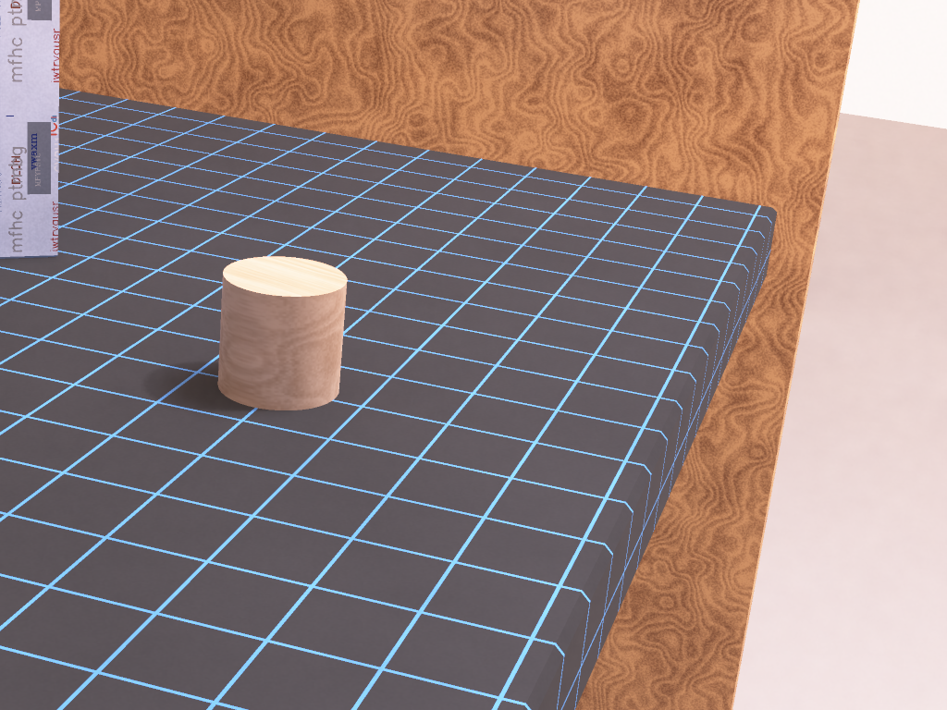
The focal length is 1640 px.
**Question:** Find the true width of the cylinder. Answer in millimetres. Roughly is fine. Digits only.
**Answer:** 30

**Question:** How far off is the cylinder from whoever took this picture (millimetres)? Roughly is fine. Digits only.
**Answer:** 396

